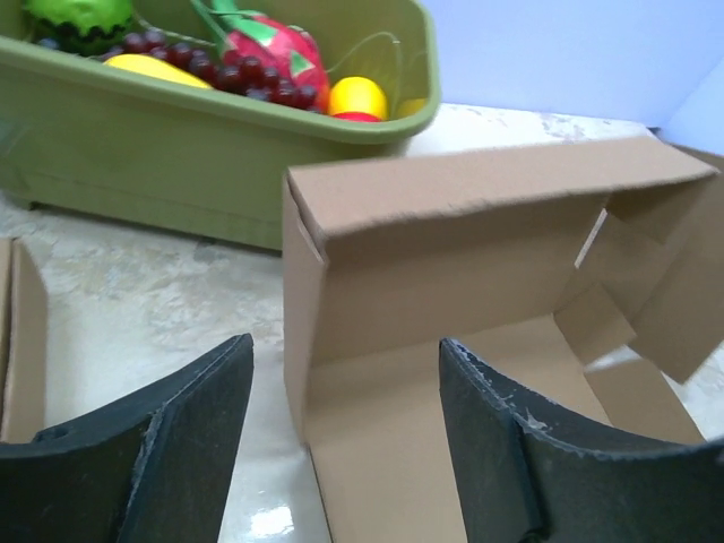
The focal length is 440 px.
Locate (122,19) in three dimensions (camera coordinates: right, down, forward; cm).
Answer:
(-23.3, -24.1, 41.2)

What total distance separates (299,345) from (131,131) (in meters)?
0.18

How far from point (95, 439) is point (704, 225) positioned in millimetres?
372

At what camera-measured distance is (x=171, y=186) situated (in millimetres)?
325

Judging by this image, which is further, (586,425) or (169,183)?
(169,183)

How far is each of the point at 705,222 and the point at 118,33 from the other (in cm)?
52.0

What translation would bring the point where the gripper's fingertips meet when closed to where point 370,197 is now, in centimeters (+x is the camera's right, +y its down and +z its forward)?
(0.9, -6.2, 6.7)

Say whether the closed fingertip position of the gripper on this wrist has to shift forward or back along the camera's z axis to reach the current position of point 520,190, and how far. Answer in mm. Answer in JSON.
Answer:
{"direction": "forward", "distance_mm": 92}

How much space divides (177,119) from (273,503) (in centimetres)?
25.2

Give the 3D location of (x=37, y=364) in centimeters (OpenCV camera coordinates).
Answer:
(-21.7, 5.9, 28.6)

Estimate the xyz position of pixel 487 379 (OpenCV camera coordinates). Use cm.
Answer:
(2.8, 2.5, 10.5)

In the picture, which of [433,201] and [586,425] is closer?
[586,425]

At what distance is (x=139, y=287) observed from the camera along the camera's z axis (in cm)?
35.4

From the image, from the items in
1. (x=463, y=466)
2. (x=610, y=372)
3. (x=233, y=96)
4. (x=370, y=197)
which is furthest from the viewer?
(x=610, y=372)

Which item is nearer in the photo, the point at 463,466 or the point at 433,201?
the point at 463,466

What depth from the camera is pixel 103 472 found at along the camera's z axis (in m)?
0.06

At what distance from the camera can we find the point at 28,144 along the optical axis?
30.2 cm

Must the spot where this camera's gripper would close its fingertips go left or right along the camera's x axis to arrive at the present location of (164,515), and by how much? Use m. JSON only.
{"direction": "left", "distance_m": 0.030}

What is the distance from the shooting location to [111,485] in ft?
0.21

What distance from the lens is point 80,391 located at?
0.971 ft

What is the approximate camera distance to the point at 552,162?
0.27 metres

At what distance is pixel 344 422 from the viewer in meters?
0.33

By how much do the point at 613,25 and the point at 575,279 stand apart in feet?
1.53

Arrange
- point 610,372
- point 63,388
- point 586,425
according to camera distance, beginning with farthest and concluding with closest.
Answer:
point 610,372, point 63,388, point 586,425

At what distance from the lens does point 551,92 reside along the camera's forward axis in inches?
27.52

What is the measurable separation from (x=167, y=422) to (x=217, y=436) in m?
0.03

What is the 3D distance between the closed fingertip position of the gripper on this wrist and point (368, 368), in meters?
0.22
